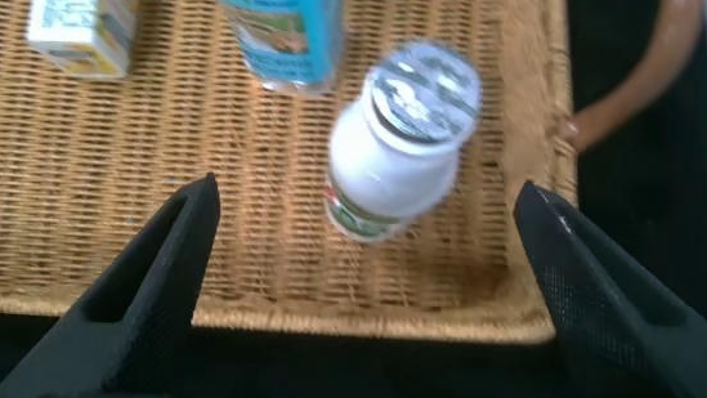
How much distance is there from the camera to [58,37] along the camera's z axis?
0.236 metres

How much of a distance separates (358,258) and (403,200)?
0.108m

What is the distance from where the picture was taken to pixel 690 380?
69 mm

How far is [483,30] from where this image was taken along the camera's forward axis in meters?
0.294

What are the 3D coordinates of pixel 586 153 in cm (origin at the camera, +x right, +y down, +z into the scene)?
(14.9, -2.9, 27.5)

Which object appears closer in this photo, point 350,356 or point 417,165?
point 417,165

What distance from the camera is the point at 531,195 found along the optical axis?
121mm

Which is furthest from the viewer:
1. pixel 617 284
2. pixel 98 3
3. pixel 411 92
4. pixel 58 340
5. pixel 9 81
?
pixel 9 81

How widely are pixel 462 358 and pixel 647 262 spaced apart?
12.8 centimetres

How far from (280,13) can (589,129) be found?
5.83 inches

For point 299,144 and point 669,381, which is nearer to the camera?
point 669,381

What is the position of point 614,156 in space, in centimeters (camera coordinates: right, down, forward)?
(16.7, -2.7, 27.4)

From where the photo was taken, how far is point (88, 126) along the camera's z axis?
0.273 meters

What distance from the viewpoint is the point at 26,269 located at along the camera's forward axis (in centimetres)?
24.8

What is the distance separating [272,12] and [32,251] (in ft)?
0.694

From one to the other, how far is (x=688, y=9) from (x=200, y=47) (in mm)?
265

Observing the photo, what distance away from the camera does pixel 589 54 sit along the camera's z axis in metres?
0.290

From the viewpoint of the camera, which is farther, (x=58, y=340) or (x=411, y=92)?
(x=411, y=92)

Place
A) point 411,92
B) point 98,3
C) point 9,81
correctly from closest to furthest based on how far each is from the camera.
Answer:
point 411,92 < point 98,3 < point 9,81

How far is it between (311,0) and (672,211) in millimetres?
251

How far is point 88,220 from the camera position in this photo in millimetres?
257

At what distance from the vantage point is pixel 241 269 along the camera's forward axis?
253 mm

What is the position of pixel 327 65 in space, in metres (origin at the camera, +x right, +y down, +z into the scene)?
(-0.016, -0.079, 0.248)
